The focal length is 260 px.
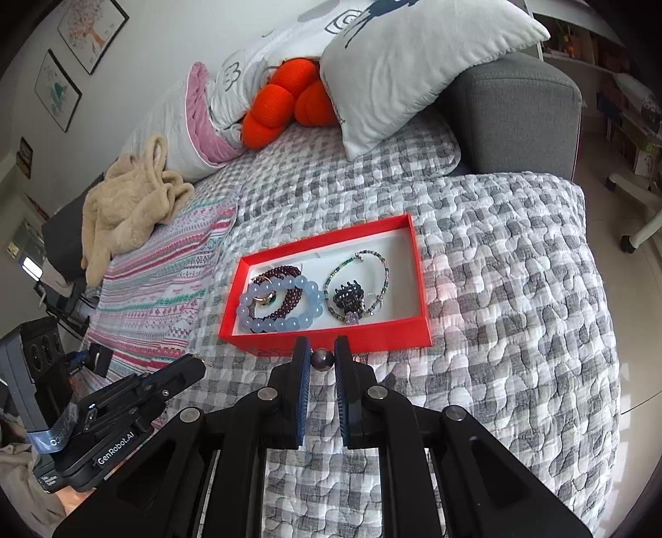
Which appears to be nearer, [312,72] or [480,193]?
[480,193]

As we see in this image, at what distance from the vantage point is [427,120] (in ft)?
1.282

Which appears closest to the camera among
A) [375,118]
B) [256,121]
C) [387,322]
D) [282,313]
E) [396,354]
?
[387,322]

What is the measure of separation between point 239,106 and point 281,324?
32.01 inches

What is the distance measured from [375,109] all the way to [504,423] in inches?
15.82

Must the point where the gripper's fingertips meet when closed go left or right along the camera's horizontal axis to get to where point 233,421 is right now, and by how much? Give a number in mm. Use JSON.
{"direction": "left", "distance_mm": 29}

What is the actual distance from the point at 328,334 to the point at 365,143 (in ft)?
1.118

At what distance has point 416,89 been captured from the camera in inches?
9.97

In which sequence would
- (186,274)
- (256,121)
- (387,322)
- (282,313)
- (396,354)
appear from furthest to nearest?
(256,121) > (186,274) > (282,313) > (396,354) > (387,322)

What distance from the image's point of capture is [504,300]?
174 millimetres

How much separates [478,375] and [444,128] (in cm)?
40.3

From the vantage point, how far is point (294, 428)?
0.220ft

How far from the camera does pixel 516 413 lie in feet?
0.412

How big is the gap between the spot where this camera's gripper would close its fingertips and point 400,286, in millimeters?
83

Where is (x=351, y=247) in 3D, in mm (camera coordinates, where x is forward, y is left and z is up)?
(223, -25, 29)

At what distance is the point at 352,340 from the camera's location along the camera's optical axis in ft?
0.600

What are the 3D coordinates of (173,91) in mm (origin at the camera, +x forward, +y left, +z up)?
(684, 610, 767)

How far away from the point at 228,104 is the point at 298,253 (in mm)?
779

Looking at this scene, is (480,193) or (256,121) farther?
(256,121)

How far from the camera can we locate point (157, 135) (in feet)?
2.260

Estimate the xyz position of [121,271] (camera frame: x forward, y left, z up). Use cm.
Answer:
(83.5, 86.2, 3.8)

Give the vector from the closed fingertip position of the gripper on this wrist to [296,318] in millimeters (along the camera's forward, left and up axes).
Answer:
(79, 24, 5)

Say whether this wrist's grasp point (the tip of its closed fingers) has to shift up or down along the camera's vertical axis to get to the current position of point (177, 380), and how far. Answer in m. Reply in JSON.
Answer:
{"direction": "down", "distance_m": 0.035}

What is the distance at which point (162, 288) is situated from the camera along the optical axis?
552mm

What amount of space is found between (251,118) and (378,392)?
29.47 inches

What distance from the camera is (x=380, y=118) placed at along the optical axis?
0.320 meters

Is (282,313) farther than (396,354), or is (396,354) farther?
(282,313)
